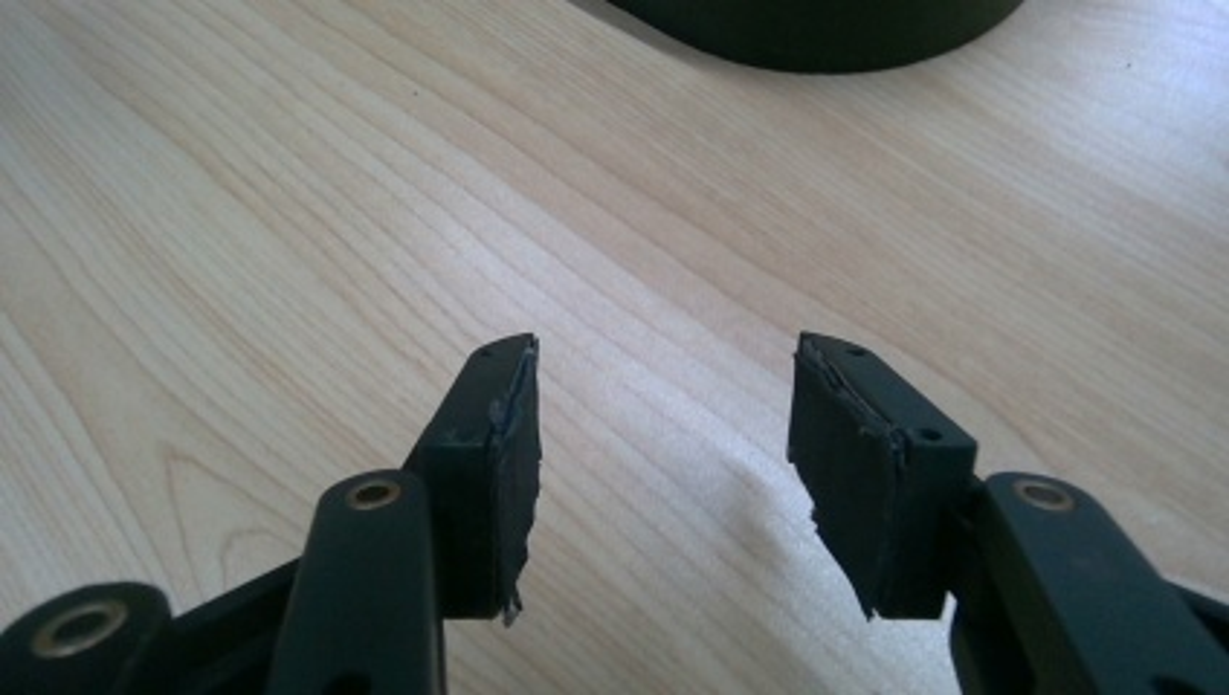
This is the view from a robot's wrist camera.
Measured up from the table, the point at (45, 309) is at 0.000 m.
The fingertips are 0.037 m off the table.
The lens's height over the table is 0.143 m.
